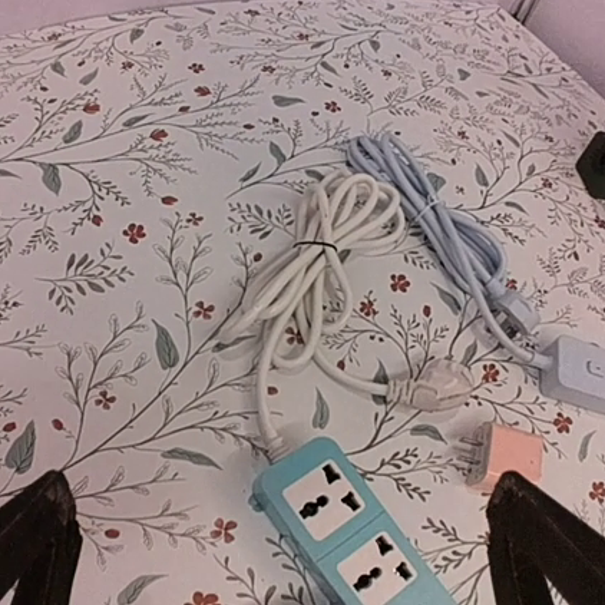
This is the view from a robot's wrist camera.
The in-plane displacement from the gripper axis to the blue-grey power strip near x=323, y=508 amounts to 2.2 cm to the right and 12.9 cm down.
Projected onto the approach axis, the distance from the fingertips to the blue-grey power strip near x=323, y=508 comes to 9.3 cm.
